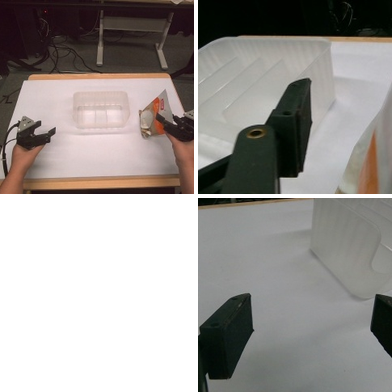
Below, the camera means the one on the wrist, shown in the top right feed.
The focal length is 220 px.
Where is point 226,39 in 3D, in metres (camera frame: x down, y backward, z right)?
(-0.099, -0.398, -0.115)

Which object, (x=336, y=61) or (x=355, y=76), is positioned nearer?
(x=355, y=76)

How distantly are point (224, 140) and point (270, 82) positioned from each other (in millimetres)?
100

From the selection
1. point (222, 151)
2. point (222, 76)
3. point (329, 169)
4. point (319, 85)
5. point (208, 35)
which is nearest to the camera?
point (329, 169)

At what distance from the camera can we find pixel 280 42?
13.26 inches

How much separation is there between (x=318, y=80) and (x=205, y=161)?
0.18 meters

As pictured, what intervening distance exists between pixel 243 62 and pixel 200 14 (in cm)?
107.1

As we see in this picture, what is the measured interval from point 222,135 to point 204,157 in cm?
4.4

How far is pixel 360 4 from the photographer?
1.89 m

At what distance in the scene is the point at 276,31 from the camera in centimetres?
163.6

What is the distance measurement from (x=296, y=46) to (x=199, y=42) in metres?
1.16

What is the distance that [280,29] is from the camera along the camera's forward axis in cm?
164.0

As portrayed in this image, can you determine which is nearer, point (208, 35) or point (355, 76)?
point (355, 76)

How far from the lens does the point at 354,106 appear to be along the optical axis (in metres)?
0.30

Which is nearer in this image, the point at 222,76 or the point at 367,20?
the point at 222,76

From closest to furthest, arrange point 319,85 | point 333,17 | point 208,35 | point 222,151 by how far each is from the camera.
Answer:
point 319,85 < point 222,151 < point 208,35 < point 333,17

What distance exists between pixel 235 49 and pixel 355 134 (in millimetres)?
256

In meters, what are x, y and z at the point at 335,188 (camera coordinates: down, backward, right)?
(0.092, -0.224, 0.041)

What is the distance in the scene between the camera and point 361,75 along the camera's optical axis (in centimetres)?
35.4

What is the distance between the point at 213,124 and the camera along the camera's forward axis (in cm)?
29.2

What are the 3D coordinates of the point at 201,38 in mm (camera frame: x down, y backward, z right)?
(-331, -1331, -514)

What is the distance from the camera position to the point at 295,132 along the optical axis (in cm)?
7.7

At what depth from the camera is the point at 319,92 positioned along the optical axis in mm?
275
